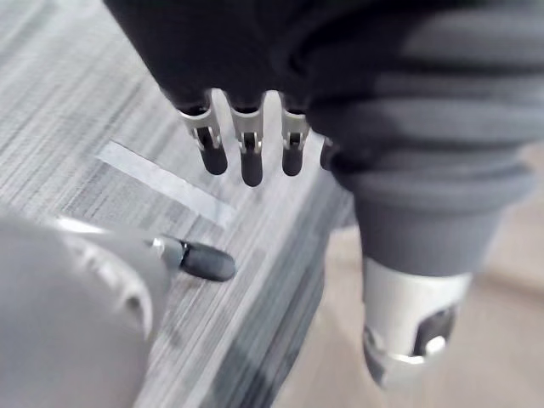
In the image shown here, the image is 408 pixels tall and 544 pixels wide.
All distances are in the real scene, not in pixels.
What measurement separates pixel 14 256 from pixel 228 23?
0.19 meters

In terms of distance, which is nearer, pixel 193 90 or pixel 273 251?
pixel 193 90

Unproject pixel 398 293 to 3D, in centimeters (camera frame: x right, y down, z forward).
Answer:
(3.2, 2.2, 7.0)

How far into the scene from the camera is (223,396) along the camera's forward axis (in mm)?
560

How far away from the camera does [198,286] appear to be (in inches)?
22.42

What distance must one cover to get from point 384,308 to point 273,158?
614 millimetres

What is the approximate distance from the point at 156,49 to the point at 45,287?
0.576 ft

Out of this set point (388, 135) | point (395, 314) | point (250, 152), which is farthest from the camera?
point (250, 152)

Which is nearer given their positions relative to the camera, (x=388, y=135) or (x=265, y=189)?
(x=388, y=135)

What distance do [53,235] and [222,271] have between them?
0.41 meters

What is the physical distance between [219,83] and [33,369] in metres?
0.19

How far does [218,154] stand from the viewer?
0.16 meters

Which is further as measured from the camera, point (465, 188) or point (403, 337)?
point (403, 337)

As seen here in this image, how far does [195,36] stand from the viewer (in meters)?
0.07

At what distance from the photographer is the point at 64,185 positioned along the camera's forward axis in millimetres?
500

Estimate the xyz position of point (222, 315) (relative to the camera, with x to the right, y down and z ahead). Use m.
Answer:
(-0.130, 0.233, 0.580)

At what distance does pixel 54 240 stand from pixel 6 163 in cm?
45.9

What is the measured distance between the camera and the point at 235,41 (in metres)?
0.06

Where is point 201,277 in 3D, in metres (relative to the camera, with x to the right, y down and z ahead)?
(-0.175, 0.144, 0.569)

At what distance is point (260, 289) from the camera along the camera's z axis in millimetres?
623

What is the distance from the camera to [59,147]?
50.4 centimetres

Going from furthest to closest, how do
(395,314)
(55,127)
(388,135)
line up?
(55,127) → (395,314) → (388,135)

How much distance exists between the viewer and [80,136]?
1.702ft
